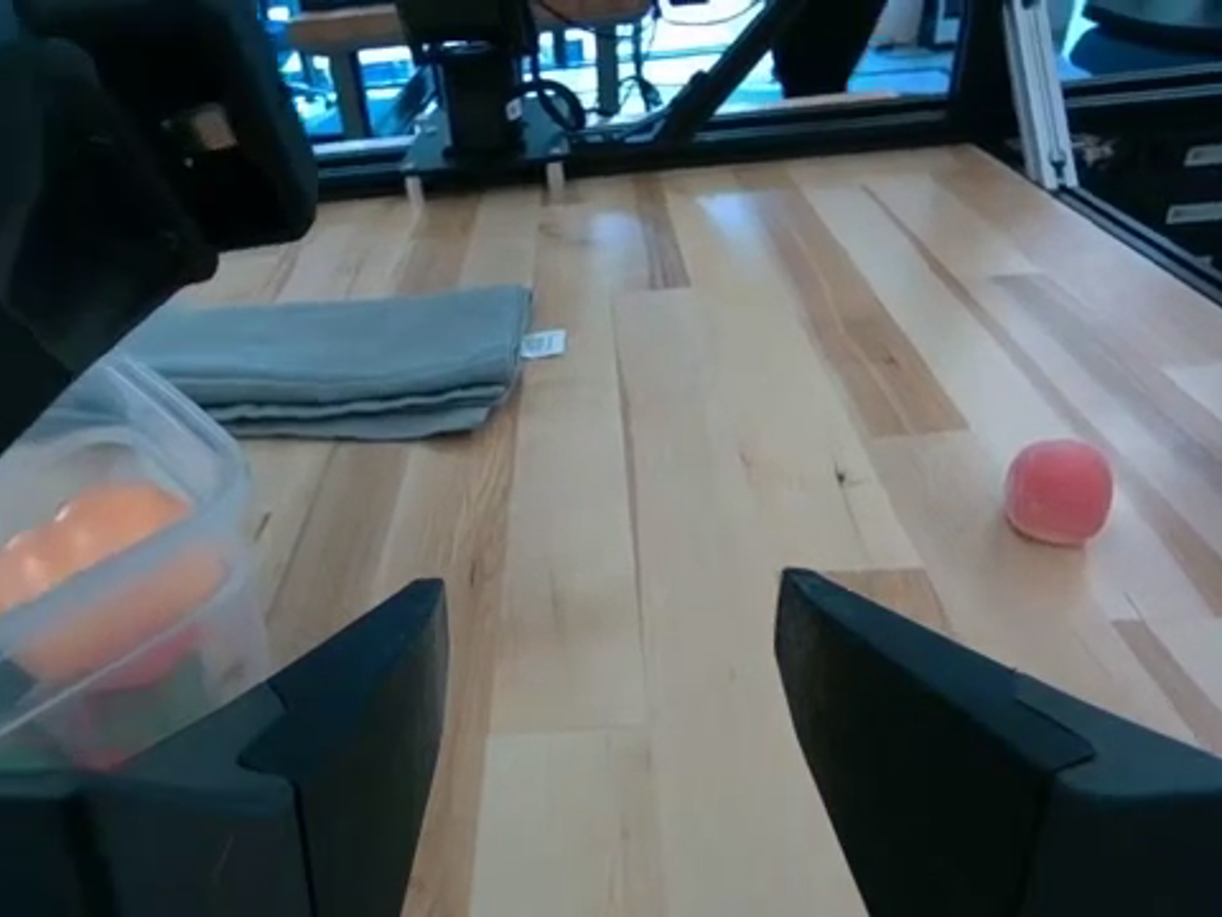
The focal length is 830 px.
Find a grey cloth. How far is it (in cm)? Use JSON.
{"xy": [383, 368], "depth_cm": 37.9}
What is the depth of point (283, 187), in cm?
17.3
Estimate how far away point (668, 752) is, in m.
0.217
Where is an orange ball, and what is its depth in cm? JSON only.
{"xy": [1057, 505], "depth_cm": 25.4}
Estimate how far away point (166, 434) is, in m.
0.223
